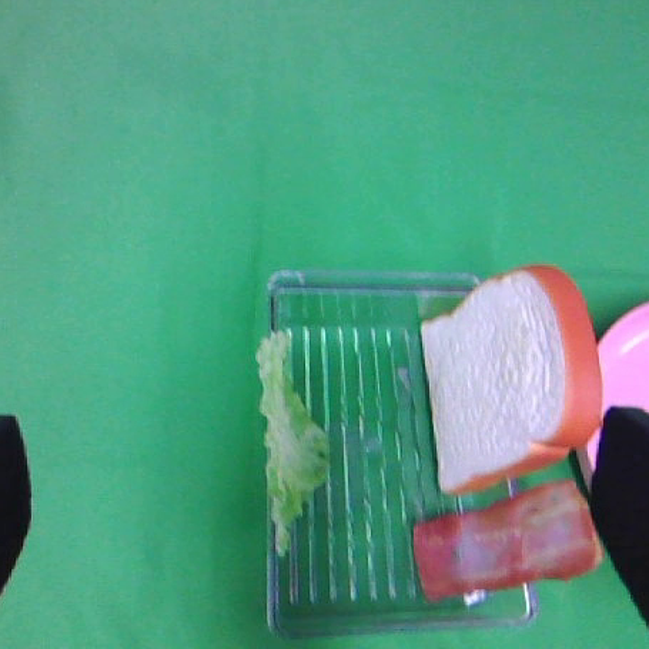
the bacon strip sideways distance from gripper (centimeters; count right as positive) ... 11.4
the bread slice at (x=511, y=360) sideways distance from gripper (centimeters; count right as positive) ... 10.4
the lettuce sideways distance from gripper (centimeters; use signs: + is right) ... -0.5
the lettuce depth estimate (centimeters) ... 41.8
